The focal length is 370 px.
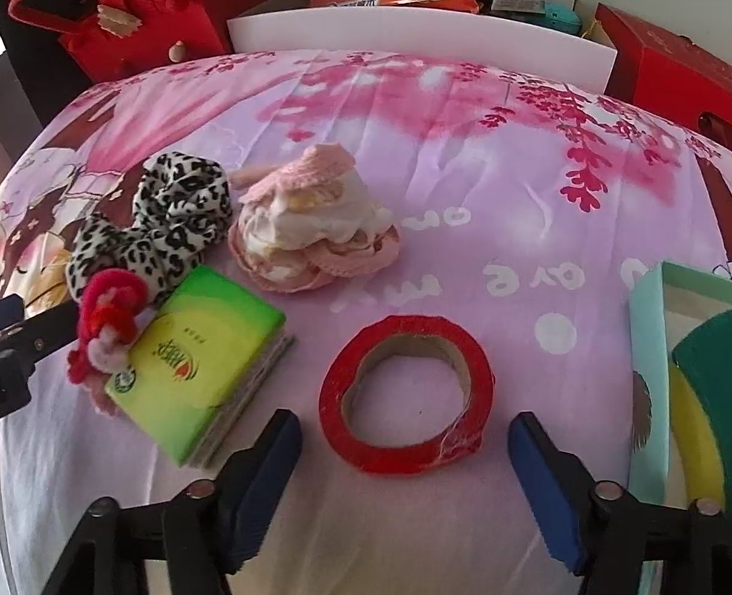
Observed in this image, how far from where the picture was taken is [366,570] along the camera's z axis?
0.310 ft

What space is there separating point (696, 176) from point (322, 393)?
287 millimetres

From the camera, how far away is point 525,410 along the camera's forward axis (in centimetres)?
11.8

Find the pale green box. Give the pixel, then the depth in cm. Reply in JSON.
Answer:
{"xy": [645, 372], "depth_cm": 10.4}

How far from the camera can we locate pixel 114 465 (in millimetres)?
116

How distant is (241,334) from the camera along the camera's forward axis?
0.393 ft

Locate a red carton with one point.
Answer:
[702,89]

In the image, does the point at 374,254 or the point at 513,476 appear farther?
the point at 374,254

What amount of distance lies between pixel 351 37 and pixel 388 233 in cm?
28.0

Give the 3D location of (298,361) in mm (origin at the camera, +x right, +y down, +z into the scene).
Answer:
(-25, 23, 135)

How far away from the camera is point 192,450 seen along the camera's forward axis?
10.3 centimetres

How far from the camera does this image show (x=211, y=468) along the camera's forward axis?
11.5cm

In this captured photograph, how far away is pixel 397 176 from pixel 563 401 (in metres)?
0.13

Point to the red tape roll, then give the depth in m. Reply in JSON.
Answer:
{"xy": [406, 391], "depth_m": 0.126}

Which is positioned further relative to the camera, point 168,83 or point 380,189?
point 168,83

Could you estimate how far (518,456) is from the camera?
9.9 cm

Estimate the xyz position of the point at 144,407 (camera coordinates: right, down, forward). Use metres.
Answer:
(-0.077, 0.036, 0.107)

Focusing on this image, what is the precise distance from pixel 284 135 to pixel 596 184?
7.44 inches

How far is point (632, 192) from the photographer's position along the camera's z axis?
0.17m

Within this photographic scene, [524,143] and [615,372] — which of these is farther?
[524,143]

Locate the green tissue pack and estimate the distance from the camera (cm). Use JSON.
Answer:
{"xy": [214, 354], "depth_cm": 11.6}
